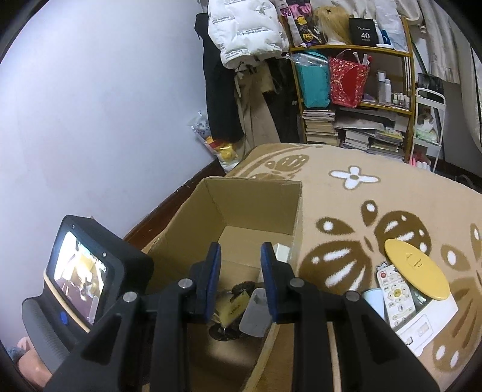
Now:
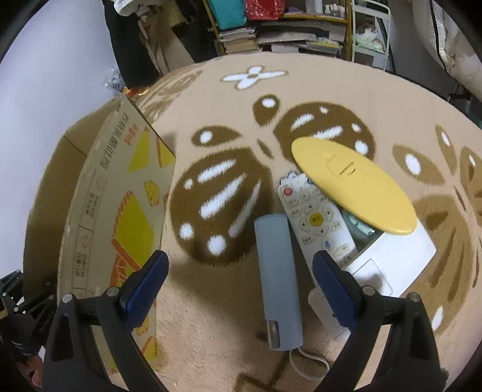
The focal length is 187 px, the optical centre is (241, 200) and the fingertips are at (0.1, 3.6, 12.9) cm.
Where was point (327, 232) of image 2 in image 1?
[402, 300]
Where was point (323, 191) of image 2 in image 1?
[403, 276]
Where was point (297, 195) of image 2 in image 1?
[388, 277]
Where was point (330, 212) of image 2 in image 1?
[405, 289]
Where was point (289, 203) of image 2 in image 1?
[383, 282]
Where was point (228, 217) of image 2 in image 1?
[343, 288]
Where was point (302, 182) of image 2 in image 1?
[391, 270]
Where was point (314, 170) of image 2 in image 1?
[399, 263]
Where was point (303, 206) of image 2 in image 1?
[391, 284]
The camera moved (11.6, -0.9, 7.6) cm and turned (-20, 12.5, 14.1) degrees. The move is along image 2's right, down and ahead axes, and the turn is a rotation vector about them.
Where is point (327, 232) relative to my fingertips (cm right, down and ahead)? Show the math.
In image 1: (402, 300)
Lens distortion: too large to triangulate
Depth ≈ 13.5 cm
Right of the camera ≈ 6.9 cm
Down from the camera ≈ 2.6 cm
From the fingertips = (right, down, depth) − fingertips = (6.9, 2.6, 13.5) − (0.1, 3.6, 12.9) = (6.8, -1.0, 0.6) cm
Would closing now pinch that exact spot? no
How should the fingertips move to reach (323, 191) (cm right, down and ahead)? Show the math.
In image 1: (403, 276)
Lens distortion: too large to triangulate
Depth ≈ 14.3 cm
Right of the camera ≈ 6.8 cm
Down from the camera ≈ -0.7 cm
From the fingertips = (right, down, depth) − fingertips = (6.8, -0.7, 14.3) − (0.1, 3.6, 12.9) = (6.7, -4.3, 1.4) cm
Would closing now pinch that exact spot? no
